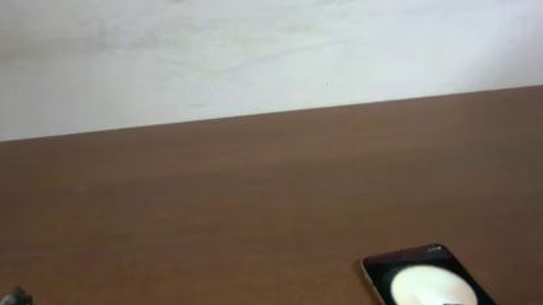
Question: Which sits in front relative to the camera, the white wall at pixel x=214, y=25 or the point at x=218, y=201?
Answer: the point at x=218, y=201

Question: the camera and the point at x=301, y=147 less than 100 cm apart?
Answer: yes

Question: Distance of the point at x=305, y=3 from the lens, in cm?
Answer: 57.5 cm

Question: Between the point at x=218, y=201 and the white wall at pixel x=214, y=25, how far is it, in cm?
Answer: 25.7 cm

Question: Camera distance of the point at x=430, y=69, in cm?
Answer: 63.4 cm

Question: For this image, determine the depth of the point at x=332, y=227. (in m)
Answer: 0.391 m

